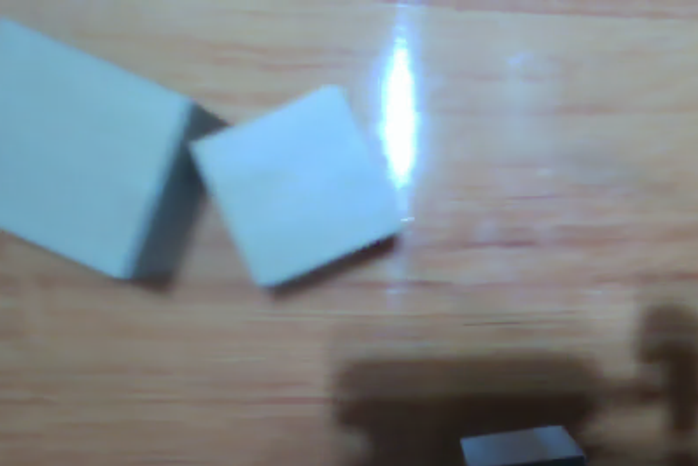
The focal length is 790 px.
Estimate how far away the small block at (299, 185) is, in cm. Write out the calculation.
True size ≈ 4.9 cm
Edge pixels: (268, 114), (332, 260)
Size in the image = √((332 − 268)² + (260 − 114)²) = 159 px
Depth = focal length × true size ÷ size in the image = 790 × 4.9 ÷ 159 = 24.3 cm
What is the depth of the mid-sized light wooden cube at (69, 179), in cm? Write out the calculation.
True size ≈ 5.7 cm
Edge pixels: (41, 246), (117, 67)
Size in the image = √((117 − 41)² + (246 − 67)²) = 194 px
Depth = focal length × true size ÷ size in the image = 790 × 5.7 ÷ 194 = 23.2 cm
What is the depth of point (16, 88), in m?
0.233
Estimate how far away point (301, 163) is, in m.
0.246
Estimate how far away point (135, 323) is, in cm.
29.9
